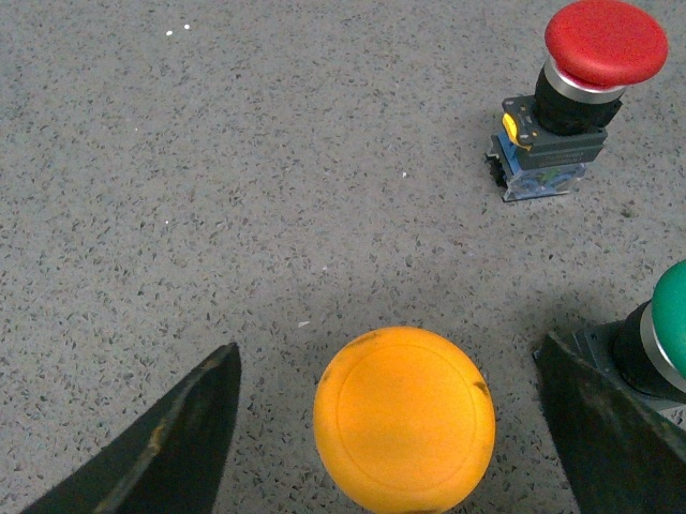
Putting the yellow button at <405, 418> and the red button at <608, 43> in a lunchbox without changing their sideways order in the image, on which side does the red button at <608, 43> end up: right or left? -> Right
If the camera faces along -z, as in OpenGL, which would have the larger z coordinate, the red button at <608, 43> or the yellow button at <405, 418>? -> The yellow button
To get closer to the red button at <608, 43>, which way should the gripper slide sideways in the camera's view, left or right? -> Right
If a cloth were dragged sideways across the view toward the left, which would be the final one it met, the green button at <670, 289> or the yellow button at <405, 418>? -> The yellow button
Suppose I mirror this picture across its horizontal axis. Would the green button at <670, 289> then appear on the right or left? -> Right
